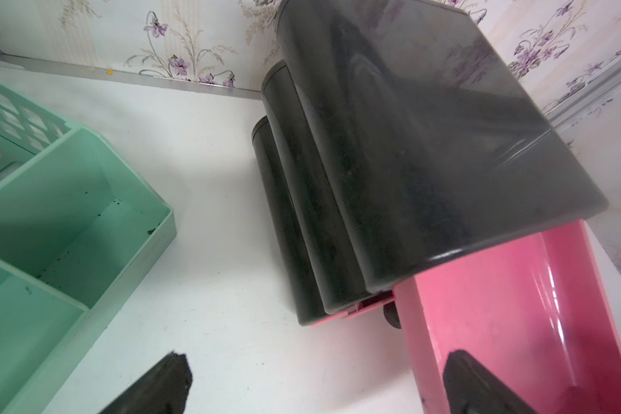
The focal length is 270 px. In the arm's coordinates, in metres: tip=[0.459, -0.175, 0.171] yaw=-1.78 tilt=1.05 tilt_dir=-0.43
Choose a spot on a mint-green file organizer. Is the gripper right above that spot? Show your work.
Mint-green file organizer: at (19, 244)
Spot straight below the gripper: (248, 377)
Offset right in the picture ~ -0.160 m
Offset up in the picture ~ 0.066 m
Picture right, in the arm's axes = (cos(yaw), sin(yaw)) = (cos(-1.78), sin(-1.78)) = (-0.208, -0.978)
Picture up, in the arm's axes = (-sin(yaw), cos(yaw)) = (0.978, -0.208)
Move = offset right * picture right + offset up * picture up = -0.160 * (-0.208, -0.978) + 0.066 * (0.978, -0.208) = (0.098, 0.143) m
Target = tip + move = (0.459, -0.175) + (0.098, 0.143) = (0.557, -0.032) m
Length of the move = sqrt(0.098**2 + 0.143**2) = 0.173 m
Lined up (within 0.02 m)? 0.173 >= 0.02, so no
